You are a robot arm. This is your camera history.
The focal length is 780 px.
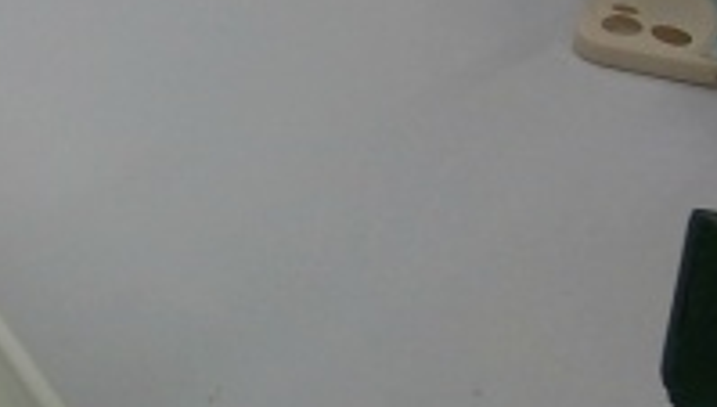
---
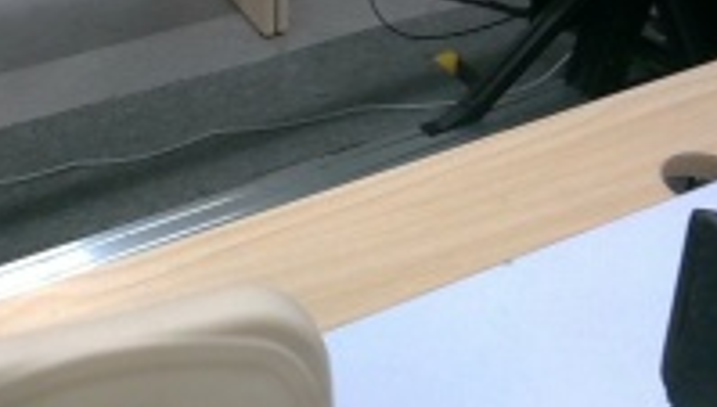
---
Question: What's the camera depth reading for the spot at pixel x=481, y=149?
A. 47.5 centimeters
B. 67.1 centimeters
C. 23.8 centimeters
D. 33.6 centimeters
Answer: A.

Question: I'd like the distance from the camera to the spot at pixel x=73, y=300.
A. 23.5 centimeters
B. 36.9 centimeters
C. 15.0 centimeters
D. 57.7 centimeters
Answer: B.

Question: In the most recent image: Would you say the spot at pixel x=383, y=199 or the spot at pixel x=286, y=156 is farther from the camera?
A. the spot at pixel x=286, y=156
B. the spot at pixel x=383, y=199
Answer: A.

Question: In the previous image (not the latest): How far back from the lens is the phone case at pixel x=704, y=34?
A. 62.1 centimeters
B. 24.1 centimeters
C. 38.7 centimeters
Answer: C.

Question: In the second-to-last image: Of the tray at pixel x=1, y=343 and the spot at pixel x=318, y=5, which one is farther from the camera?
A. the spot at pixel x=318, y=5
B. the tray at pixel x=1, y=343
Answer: A.

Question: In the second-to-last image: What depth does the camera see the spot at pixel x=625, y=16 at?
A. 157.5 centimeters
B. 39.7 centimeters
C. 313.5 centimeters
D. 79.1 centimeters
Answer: B.

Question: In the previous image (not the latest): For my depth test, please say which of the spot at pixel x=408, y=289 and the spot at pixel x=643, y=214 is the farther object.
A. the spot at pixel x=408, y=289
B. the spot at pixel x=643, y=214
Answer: B.

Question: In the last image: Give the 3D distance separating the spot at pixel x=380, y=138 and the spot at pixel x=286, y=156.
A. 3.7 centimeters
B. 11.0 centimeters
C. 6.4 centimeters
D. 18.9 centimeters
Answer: D.

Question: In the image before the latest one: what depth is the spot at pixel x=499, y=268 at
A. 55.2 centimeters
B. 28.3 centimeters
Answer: B.

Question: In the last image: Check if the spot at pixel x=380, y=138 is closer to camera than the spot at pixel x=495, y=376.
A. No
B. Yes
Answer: A.

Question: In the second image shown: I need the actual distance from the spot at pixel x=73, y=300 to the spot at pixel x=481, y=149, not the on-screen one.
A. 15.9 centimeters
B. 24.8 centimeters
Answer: B.

